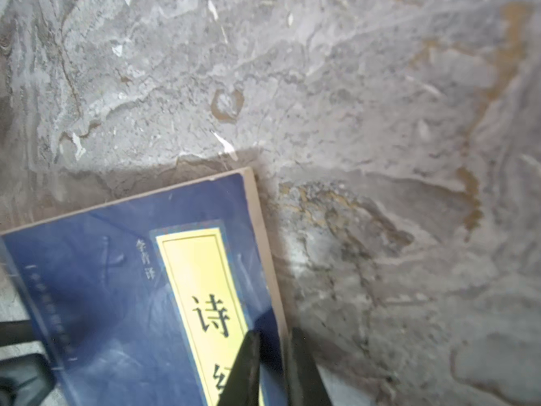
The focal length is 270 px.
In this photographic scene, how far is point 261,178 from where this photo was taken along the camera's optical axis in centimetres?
9.4

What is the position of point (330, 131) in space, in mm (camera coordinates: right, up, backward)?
(18, 20, -79)

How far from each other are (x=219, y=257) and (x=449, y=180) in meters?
0.071

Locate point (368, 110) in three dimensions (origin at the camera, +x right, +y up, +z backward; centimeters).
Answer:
(2.7, 2.3, -7.2)

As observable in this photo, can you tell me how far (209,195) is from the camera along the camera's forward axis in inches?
3.55

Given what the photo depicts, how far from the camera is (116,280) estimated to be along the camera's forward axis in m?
0.116

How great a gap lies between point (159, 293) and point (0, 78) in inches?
7.67

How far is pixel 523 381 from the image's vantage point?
67 mm

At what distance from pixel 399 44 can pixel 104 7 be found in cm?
12.5

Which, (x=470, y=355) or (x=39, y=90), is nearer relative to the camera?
(x=470, y=355)

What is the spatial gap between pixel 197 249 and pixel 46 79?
14.2 centimetres

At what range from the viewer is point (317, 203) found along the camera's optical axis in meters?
0.085

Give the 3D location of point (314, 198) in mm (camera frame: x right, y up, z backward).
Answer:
(14, 2, -85)

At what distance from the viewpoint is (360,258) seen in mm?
81

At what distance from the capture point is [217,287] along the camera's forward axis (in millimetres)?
96

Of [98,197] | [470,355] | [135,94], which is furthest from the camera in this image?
[98,197]

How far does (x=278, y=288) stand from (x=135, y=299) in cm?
6.0

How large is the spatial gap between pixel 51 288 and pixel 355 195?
144mm

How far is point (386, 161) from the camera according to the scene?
73 millimetres

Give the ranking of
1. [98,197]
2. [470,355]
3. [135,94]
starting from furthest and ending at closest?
1. [98,197]
2. [135,94]
3. [470,355]

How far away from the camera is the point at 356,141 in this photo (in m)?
0.075

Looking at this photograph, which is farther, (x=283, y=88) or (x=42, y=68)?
(x=42, y=68)
